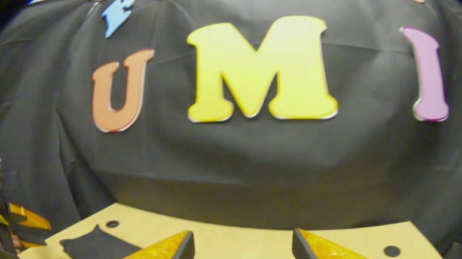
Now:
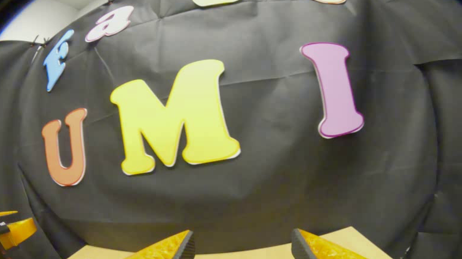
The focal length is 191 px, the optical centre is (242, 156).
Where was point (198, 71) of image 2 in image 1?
[297, 24]
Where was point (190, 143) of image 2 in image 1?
[281, 94]
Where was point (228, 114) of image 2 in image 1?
[328, 72]
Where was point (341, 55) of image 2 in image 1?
[433, 45]
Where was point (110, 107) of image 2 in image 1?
[185, 48]
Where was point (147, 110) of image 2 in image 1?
[233, 53]
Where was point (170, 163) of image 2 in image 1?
[252, 113]
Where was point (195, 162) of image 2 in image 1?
[283, 116]
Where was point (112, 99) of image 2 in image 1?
[189, 40]
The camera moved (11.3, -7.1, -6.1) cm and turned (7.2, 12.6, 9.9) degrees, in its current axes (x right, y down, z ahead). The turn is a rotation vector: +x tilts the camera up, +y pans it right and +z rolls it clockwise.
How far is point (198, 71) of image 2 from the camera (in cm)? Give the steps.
Match in image 1: (297, 24)
Lens distortion: too large to triangulate
Depth ≈ 48.6 cm
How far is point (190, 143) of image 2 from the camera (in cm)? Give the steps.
Match in image 1: (281, 94)
Lens distortion: too large to triangulate
Depth ≈ 49.8 cm
